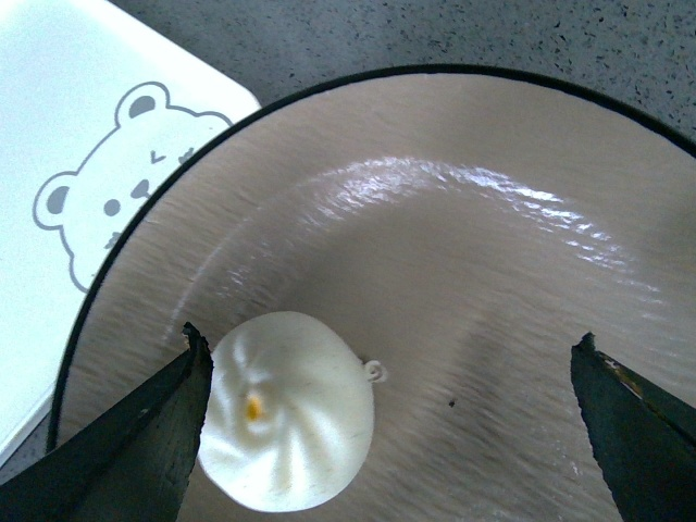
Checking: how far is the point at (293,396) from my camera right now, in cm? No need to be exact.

11

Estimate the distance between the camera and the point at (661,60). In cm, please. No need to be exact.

18

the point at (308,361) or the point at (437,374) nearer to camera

point at (308,361)

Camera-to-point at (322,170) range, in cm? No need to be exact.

16

